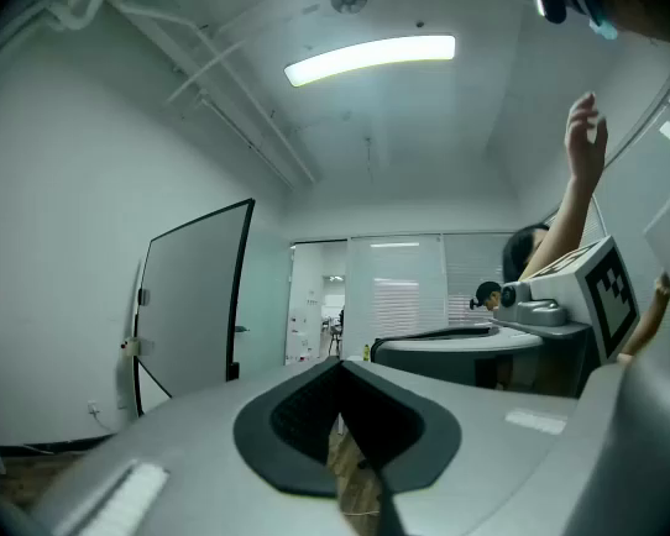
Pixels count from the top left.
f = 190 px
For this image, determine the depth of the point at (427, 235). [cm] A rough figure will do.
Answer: Maybe 234 cm.
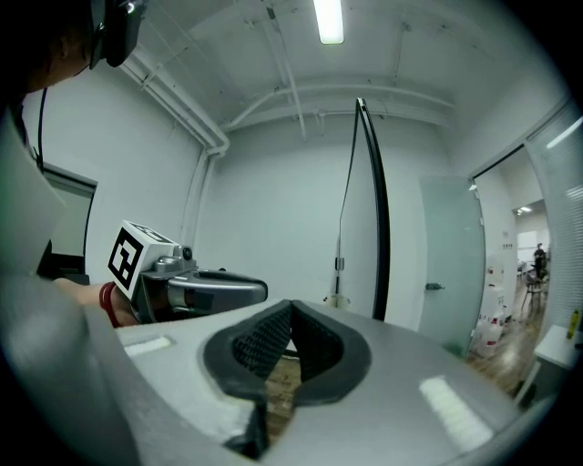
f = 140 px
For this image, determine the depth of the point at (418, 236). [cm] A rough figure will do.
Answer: Maybe 125 cm.
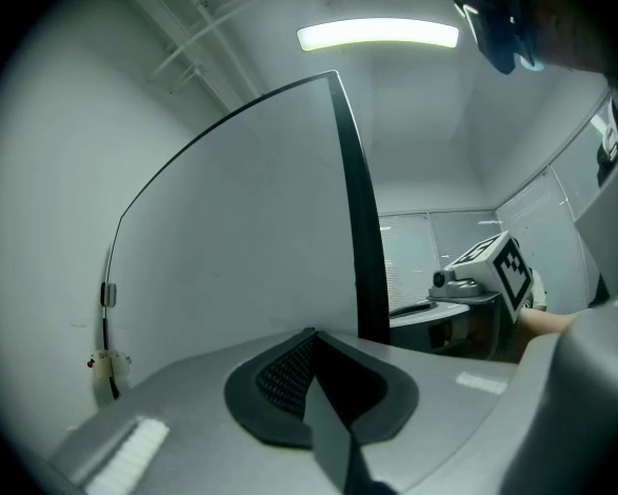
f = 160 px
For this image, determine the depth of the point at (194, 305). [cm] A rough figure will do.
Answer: Maybe 16 cm.
